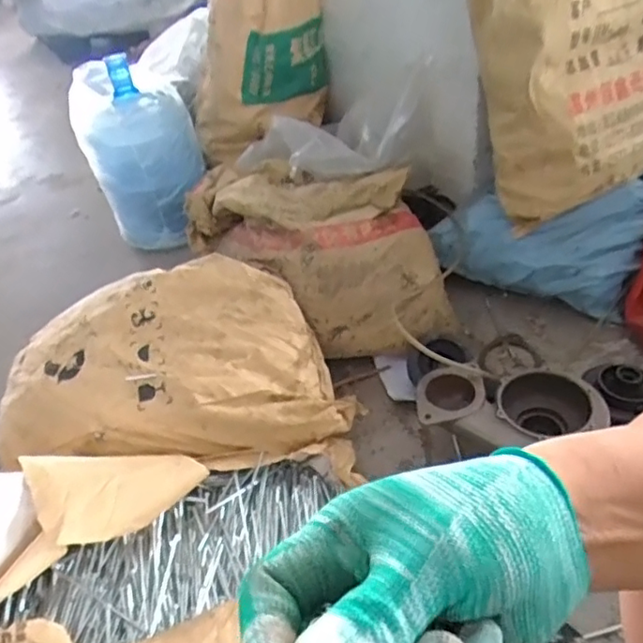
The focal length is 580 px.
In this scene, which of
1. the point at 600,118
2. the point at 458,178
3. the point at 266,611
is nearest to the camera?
the point at 266,611

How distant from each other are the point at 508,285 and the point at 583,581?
1004mm

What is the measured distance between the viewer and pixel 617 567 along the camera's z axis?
250mm

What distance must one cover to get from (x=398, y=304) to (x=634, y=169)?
498 mm

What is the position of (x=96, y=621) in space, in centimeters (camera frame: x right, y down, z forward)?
(-29.7, 39.5, 76.4)

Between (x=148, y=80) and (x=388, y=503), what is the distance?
4.800 ft

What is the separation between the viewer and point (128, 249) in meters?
1.634

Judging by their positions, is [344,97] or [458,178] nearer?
[458,178]

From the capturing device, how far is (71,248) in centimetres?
154.3

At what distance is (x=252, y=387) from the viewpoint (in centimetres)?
91.9

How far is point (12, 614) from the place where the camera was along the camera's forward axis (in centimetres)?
79.9

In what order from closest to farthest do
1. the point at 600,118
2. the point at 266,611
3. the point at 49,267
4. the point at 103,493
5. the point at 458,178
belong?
the point at 266,611
the point at 103,493
the point at 600,118
the point at 458,178
the point at 49,267

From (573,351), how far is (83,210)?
1.514 metres

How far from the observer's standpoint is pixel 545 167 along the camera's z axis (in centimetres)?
106.0

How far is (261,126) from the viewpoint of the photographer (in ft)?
4.791

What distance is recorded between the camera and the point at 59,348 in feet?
3.156

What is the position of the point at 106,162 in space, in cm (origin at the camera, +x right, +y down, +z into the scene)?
(-52.1, -38.5, 140.8)

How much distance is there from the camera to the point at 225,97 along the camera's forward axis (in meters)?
1.444

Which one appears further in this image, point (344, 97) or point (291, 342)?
point (344, 97)

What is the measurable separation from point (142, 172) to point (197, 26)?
47.7 cm

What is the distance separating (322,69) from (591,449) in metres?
1.527

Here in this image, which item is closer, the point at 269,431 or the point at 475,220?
the point at 269,431

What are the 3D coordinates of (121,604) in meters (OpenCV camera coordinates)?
(-0.269, 0.380, 0.781)
